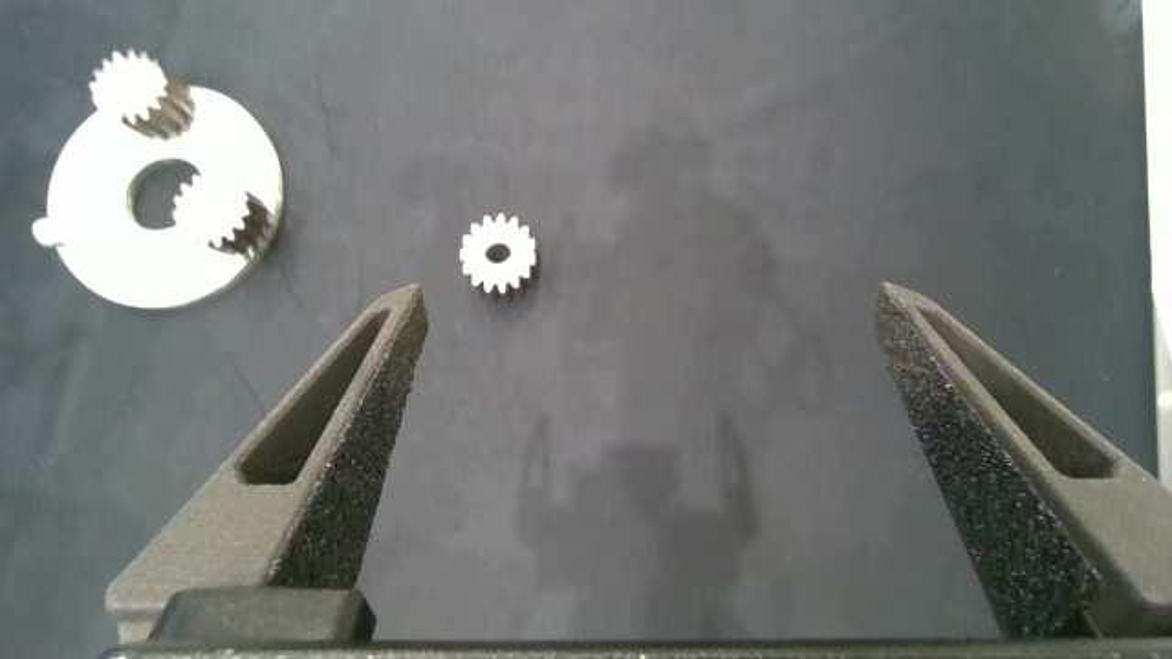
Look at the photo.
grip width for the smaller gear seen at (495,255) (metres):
0.042
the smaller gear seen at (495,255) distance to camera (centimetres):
33.5
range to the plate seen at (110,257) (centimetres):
35.2
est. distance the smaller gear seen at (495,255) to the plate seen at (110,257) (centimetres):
23.4
